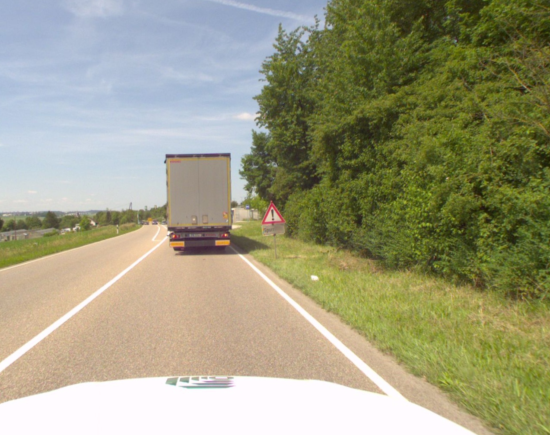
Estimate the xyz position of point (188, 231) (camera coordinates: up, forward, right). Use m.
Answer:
(-0.68, 19.52, -4.21)

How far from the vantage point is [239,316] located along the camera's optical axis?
6213 millimetres

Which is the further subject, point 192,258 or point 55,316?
point 192,258

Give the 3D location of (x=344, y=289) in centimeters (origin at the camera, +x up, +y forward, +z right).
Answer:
(-132, 825, 122)

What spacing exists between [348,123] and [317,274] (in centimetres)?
614

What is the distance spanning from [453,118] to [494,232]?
285 cm

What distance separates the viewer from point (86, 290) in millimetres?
8272

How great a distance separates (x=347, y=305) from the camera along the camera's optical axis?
683 cm

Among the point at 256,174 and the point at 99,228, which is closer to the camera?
the point at 256,174

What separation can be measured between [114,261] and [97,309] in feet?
26.5

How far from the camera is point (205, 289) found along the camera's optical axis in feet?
27.8

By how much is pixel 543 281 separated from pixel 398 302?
1.93 metres

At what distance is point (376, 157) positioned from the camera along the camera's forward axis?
13.5 m

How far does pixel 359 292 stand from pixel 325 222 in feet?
30.0

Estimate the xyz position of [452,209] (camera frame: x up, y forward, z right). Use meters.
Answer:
(0.13, 8.27, 3.04)

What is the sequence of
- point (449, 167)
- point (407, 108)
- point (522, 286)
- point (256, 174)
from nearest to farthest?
1. point (522, 286)
2. point (449, 167)
3. point (407, 108)
4. point (256, 174)

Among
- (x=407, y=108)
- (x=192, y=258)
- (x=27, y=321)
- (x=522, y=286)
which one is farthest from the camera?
(x=192, y=258)

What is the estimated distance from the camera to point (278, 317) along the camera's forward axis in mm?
6312

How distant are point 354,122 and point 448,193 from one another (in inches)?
252

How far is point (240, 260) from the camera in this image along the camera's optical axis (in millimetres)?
14026

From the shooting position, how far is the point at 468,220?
867cm

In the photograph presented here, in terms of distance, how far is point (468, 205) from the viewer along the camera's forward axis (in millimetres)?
8634

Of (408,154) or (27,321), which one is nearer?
(27,321)
